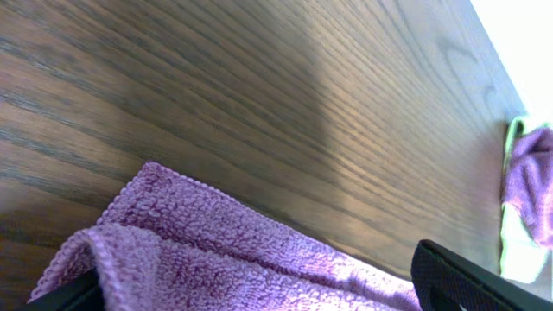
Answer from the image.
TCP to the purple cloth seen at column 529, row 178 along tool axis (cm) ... 26
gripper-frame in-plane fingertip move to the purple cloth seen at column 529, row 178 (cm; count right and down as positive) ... [+34, +12]
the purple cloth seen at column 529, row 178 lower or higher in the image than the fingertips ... higher
